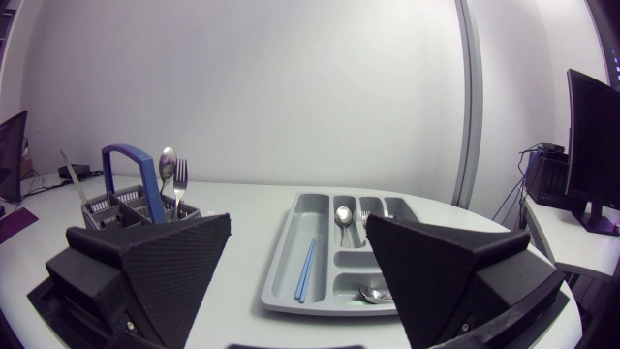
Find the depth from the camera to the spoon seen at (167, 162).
Around 12.4 in.
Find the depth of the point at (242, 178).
Around 32.2 in.
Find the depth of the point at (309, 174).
Around 32.2 in.
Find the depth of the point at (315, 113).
Around 30.2 in.
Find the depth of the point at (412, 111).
Around 30.1 in.
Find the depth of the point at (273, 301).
Around 9.2 in.
